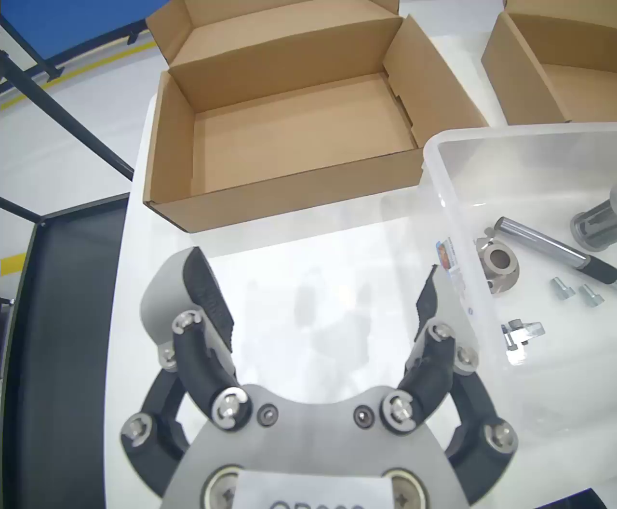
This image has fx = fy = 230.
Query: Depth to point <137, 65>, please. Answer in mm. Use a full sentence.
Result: Looking through the camera, point <137, 65> is about 1402 millimeters away.
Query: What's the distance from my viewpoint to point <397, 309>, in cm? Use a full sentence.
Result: Point <397, 309> lies at roughly 22.0 centimeters from the camera.
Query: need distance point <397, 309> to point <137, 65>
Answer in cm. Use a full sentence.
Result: Point <397, 309> and point <137, 65> sit about 213.1 centimeters from each other.
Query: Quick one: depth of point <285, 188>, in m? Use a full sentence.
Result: In camera coordinates, point <285, 188> has a depth of 0.225 meters.
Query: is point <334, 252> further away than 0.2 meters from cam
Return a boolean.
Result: true
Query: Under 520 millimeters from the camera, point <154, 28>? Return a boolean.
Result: true
